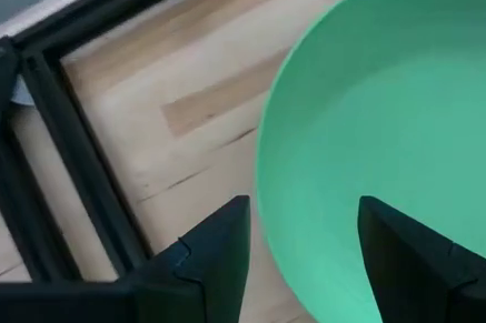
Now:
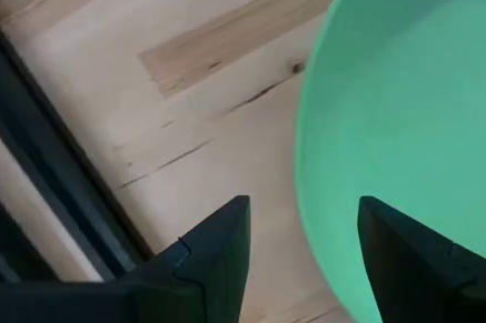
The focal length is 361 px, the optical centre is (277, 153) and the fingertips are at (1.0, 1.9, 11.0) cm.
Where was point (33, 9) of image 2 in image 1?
[98, 79]
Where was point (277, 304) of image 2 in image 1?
[250, 311]
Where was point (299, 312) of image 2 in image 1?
[269, 318]
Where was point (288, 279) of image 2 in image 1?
[260, 286]
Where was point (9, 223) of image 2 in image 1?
[54, 227]
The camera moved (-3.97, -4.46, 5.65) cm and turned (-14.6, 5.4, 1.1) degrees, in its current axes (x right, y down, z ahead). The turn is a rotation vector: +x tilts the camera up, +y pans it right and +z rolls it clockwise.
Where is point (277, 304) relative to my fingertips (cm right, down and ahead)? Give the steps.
In image 1: (250, 311)
Lens distortion: small
With the camera's turn undone = (250, 311) rotated by (14.6, -5.4, -1.1) degrees = (221, 212)
Shift in y = 212 - 304 = -92 px
Pixels from centre = 212 - 153 = 59 px
Depth = (focal length * move down - pixels from centre * move ahead) / shift = (361 * (-4.46) - 59 * 5.65) / (-92) = (-1610.06 - 333.35) / (-92) = -1943.41 / (-92) = 21.1 cm
Right of the camera = (x - centre x) * depth / focal length = (277 - 277) * 21.1 / 361 = 0.0 cm
Down from the camera = (y - centre y) * depth / focal length = (304 - 153) * 21.1 / 361 = 8.8 cm
From the fingertips = (right, down, depth) - fingertips = (0.0, 8.8, 21.1) - (1.0, 1.9, 11.0) = (-1.0, 6.9, 10.1) cm
If I closed now, would that point be between the fingertips? no
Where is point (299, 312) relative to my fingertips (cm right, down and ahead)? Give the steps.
In image 1: (269, 318)
Lens distortion: small
With the camera's turn undone = (269, 318) rotated by (14.6, -5.4, -1.1) degrees = (239, 217)
Shift in y = 217 - 312 = -95 px
Pixels from centre = 217 - 153 = 64 px
Depth = (focal length * move down - pixels from centre * move ahead) / shift = (361 * (-4.46) - 64 * 5.65) / (-95) = (-1610.06 - 361.6) / (-95) = -1971.66 / (-95) = 20.8 cm
Right of the camera = (x - centre x) * depth / focal length = (299 - 277) * 20.8 / 361 = 1.3 cm
Down from the camera = (y - centre y) * depth / focal length = (312 - 153) * 20.8 / 361 = 9.2 cm
From the fingertips = (right, down, depth) - fingertips = (1.3, 9.2, 20.8) - (1.0, 1.9, 11.0) = (0.3, 7.3, 9.8) cm
If I closed now, would that point be between the fingertips? no
